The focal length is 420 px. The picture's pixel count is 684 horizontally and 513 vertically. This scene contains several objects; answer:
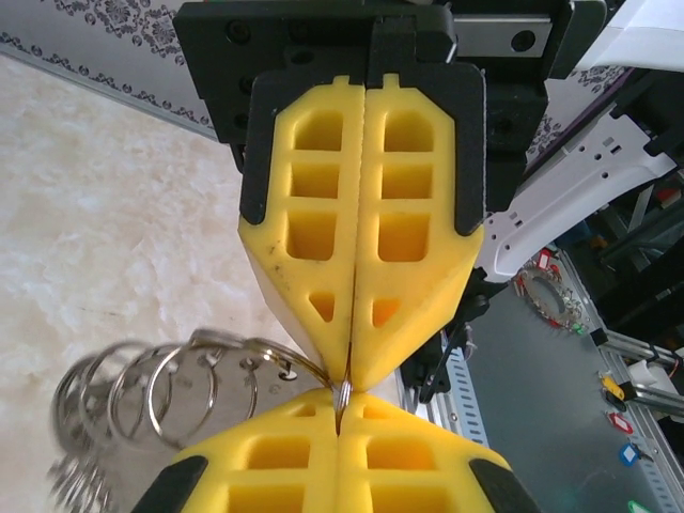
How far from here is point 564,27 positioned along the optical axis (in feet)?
0.36

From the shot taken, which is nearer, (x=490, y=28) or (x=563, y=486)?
(x=490, y=28)

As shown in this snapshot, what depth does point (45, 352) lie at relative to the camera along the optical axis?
340 millimetres

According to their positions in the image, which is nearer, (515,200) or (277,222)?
(277,222)

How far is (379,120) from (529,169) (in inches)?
31.48

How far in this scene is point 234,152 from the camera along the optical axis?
14.8 centimetres

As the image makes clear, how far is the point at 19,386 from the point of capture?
317 millimetres

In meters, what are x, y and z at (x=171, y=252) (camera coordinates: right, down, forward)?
(-0.178, -0.008, 0.458)

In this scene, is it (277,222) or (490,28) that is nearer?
(277,222)

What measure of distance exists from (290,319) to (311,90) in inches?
2.01

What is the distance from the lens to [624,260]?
3.44 meters

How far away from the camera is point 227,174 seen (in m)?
0.58

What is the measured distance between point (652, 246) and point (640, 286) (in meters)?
0.49

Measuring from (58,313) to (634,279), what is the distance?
11.636ft

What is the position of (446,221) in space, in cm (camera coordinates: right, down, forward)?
(2.2, -0.8, 8.4)

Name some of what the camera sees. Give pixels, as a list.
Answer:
- keyring (306, 366)

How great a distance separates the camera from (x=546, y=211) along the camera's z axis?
0.42 meters

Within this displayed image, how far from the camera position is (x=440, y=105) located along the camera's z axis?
0.09 m
